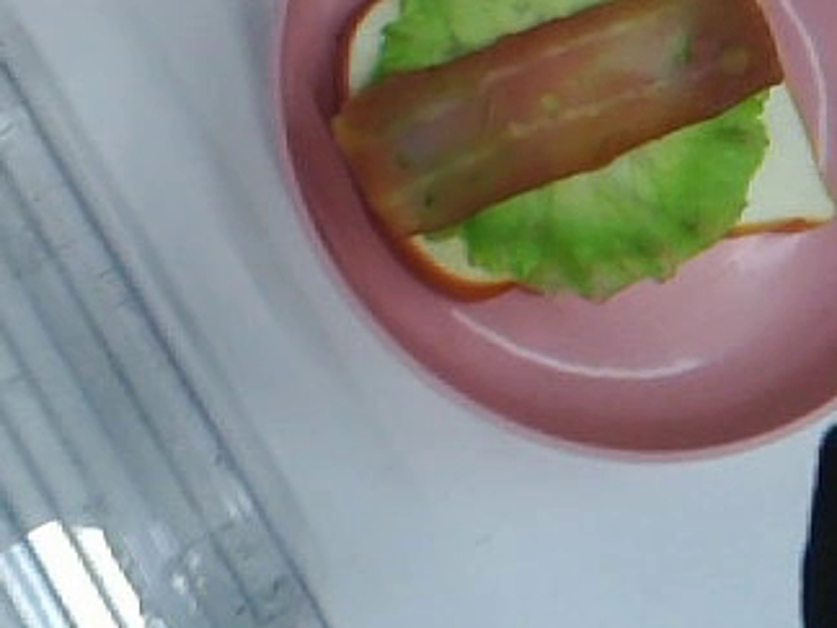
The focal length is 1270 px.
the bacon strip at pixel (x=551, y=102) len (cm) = 12
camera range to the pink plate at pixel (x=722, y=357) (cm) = 38
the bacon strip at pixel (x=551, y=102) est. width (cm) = 4
